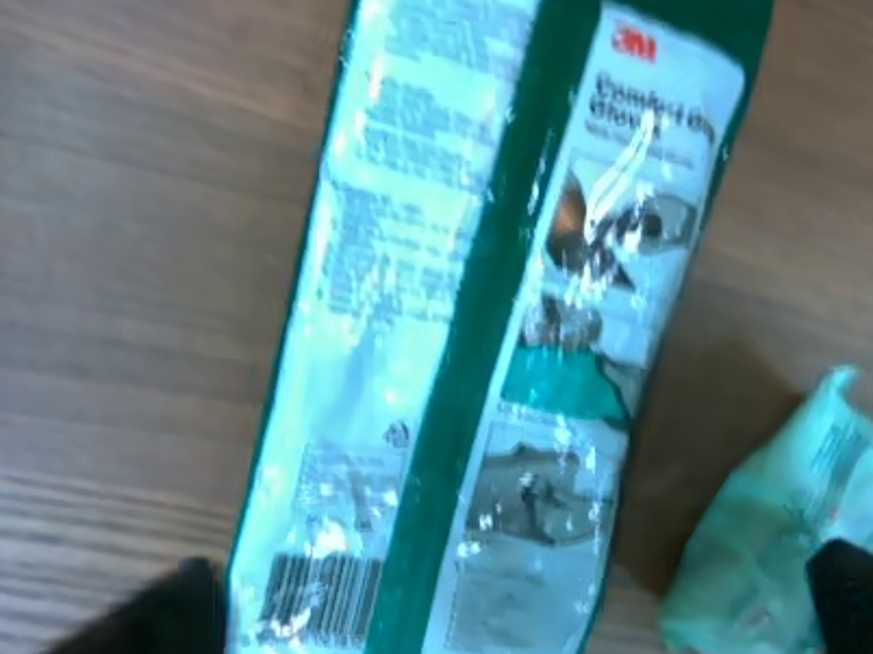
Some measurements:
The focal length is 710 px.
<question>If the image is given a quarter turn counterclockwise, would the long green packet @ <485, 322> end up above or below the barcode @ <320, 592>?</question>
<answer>above</answer>
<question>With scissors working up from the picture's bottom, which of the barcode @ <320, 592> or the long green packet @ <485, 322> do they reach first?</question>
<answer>the barcode</answer>
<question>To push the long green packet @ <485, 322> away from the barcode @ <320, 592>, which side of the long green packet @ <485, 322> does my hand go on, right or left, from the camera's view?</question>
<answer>left</answer>
